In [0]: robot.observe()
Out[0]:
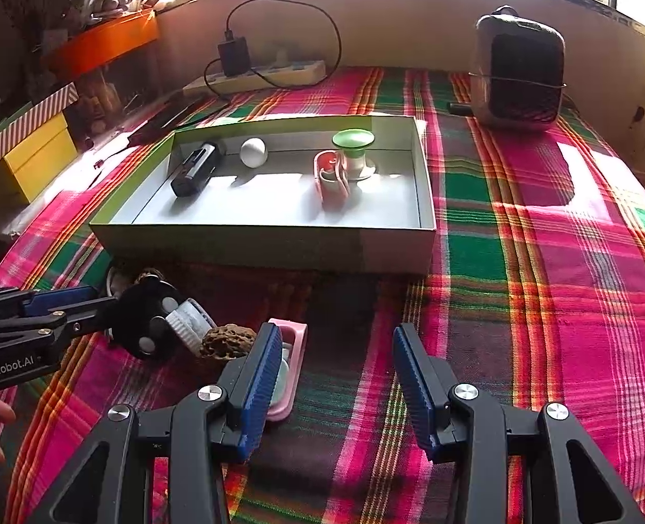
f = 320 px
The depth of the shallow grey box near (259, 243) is 17.7 centimeters.
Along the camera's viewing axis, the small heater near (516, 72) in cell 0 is 24.2 centimeters out.
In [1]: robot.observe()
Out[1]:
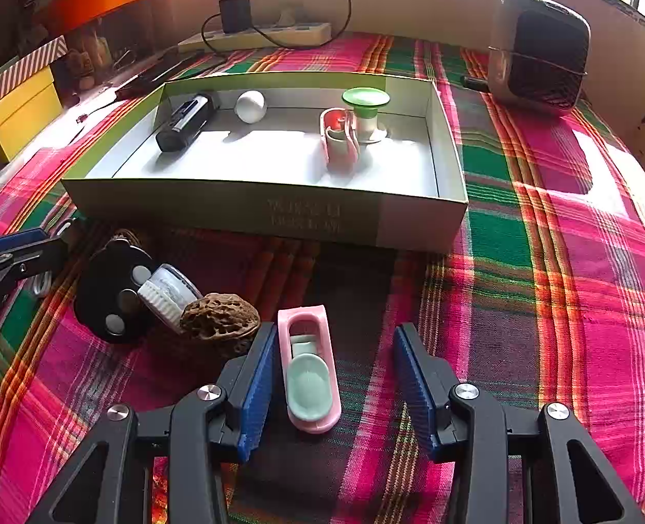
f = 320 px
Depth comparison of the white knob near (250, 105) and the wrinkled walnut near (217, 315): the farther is the white knob.
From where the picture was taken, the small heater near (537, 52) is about 20.6 centimeters away.
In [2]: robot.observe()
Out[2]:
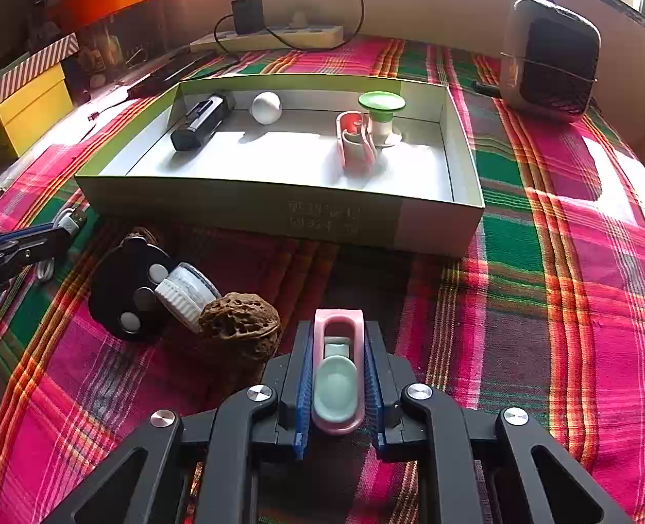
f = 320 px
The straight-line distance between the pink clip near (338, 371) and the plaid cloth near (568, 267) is 14.8 centimeters.
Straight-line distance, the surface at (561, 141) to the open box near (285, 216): 28.9 centimeters.
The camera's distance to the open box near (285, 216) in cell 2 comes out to 15.1 centimeters.
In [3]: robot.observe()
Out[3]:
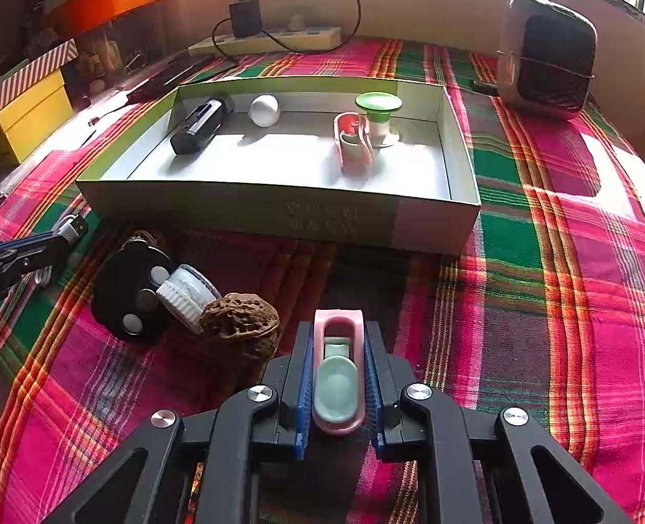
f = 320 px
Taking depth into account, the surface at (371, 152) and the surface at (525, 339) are 14.0 centimeters apart.
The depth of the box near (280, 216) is 15.3 centimeters.
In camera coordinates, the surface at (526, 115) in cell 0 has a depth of 27.3 centimeters.
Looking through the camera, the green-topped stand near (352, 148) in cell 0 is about 22.5 centimeters away.
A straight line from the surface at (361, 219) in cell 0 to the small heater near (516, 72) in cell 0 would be 24.5 centimeters long.
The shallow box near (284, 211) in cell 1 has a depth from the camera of 14.6 centimeters.
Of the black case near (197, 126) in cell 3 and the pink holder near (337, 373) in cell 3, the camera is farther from the black case.
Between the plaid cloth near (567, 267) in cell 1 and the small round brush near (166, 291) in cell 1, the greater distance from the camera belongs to the plaid cloth.
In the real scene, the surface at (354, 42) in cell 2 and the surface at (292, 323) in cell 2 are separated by 47.1 centimeters, point to point.
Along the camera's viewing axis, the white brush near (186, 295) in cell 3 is 12.0 centimeters out.
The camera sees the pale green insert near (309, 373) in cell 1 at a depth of 10.6 centimeters.
